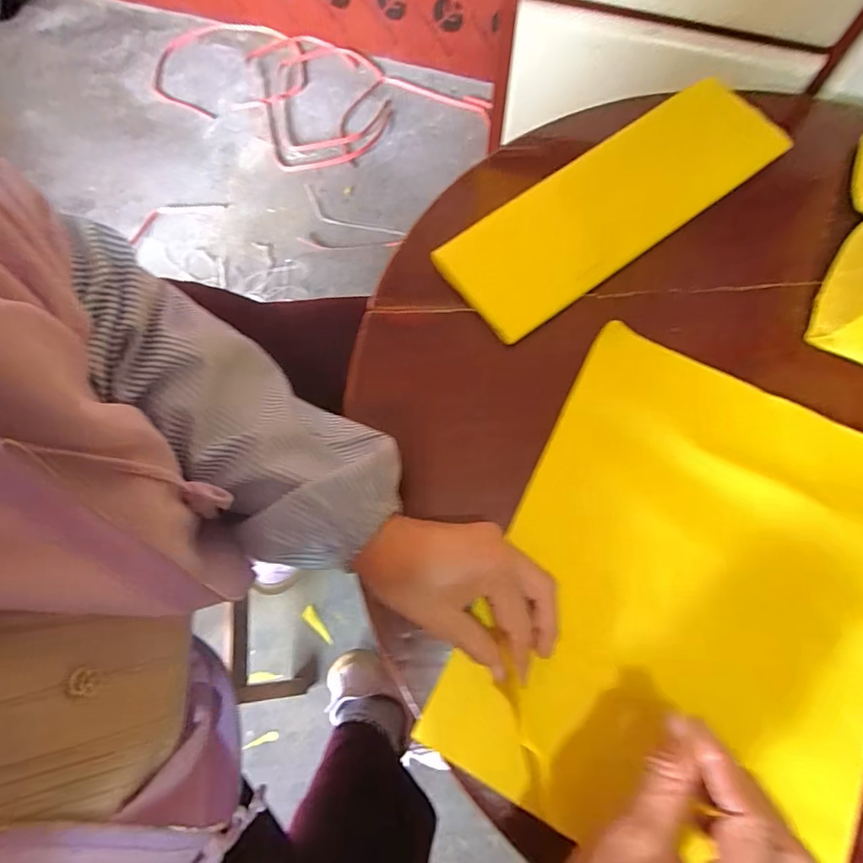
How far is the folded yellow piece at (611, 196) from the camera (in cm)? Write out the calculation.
Edge pixels: (467, 304), (758, 109)
True size: about 32.4 cm
Size in pixels = sqrt((758 - 467)^2 + (304 - 109)^2) = 350 px
Focal length: about 480 px
Distance = focal length * true size / size in pixels = 480 * 32.4 / 350 = 44.4 cm
